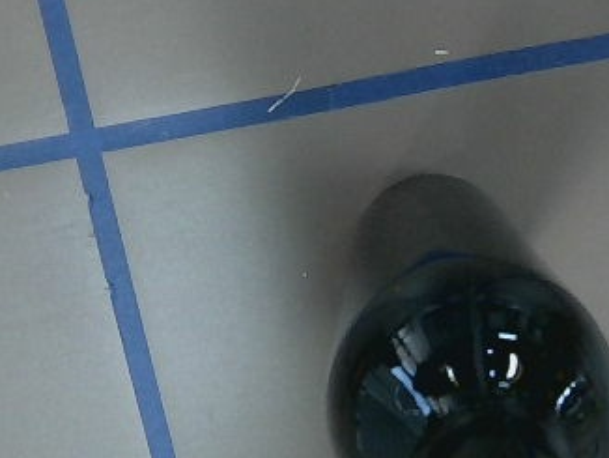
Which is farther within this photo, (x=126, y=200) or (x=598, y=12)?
(x=126, y=200)

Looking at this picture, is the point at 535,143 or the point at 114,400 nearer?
the point at 535,143

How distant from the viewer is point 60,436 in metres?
0.384

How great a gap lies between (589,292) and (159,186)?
0.181 m

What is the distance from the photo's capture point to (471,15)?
330mm

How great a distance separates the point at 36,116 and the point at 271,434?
0.161 metres

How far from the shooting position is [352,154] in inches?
13.65

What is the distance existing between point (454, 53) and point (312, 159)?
71 millimetres

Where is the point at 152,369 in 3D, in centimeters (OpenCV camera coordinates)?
(-6.2, 5.8, 37.4)

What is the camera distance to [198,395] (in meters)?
0.375

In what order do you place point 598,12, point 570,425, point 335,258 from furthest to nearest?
point 335,258
point 598,12
point 570,425

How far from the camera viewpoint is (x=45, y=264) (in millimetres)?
367

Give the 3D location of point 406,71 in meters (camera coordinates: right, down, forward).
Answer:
(0.040, -0.062, 0.337)

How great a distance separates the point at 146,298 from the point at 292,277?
0.060 m

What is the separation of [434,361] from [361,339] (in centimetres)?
2.3

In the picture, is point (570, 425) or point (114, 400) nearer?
point (570, 425)

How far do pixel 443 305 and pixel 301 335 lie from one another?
174 millimetres

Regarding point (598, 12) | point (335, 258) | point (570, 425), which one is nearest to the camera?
point (570, 425)

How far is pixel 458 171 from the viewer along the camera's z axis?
34.5 cm

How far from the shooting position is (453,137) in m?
0.342

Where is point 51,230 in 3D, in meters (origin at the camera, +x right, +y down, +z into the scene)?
(-0.100, 0.000, 0.364)

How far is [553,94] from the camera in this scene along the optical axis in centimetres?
33.4

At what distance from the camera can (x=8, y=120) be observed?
35.5 centimetres
